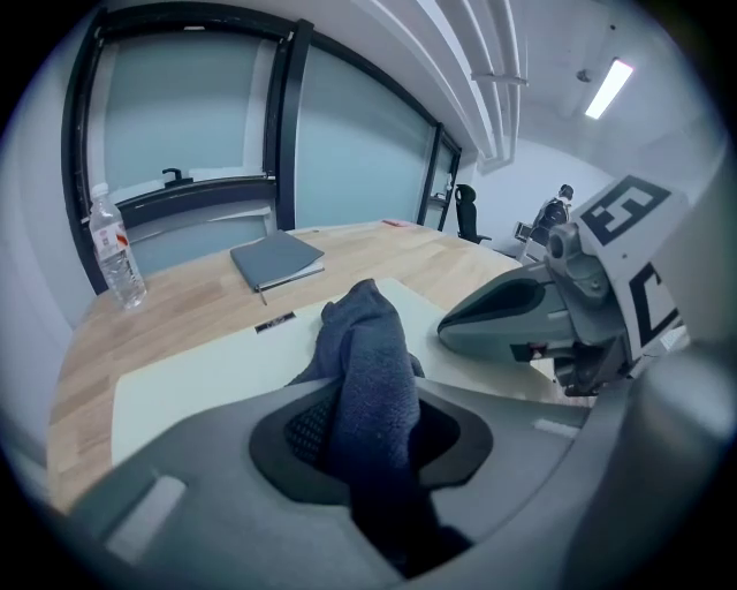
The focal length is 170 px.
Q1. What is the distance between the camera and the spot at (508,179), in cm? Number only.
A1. 232.4

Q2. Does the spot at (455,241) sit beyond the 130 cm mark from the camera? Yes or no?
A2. no

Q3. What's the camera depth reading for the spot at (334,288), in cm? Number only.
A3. 30.9

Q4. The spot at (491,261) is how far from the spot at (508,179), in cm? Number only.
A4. 330.8

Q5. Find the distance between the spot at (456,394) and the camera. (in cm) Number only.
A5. 7.2

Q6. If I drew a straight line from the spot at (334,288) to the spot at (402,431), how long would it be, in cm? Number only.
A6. 26.6

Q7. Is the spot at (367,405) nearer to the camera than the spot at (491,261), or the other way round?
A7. spot at (367,405)

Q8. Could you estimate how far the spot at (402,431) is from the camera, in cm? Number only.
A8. 6.3

